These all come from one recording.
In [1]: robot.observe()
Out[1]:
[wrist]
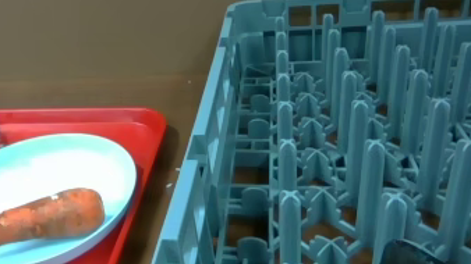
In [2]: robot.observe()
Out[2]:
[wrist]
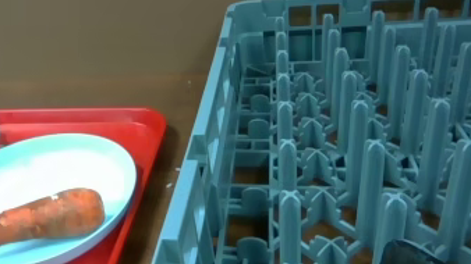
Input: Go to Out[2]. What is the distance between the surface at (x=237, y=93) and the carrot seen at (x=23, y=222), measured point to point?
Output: 27.2 cm
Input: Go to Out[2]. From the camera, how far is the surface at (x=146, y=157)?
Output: 44.8 cm
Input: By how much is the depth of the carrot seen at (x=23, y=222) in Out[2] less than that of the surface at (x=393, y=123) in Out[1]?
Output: 13.6 cm
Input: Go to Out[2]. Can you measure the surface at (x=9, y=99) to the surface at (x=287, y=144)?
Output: 43.5 cm
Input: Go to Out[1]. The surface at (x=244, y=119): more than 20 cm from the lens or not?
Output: yes
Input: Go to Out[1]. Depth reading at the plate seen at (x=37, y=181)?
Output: 41.9 cm
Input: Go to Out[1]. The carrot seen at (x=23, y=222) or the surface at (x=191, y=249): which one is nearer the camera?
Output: the surface at (x=191, y=249)
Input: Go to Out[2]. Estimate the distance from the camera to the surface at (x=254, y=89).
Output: 54.2 cm
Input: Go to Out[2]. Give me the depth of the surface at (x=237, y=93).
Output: 51.3 cm
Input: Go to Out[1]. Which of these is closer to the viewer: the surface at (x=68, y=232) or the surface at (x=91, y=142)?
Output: the surface at (x=68, y=232)
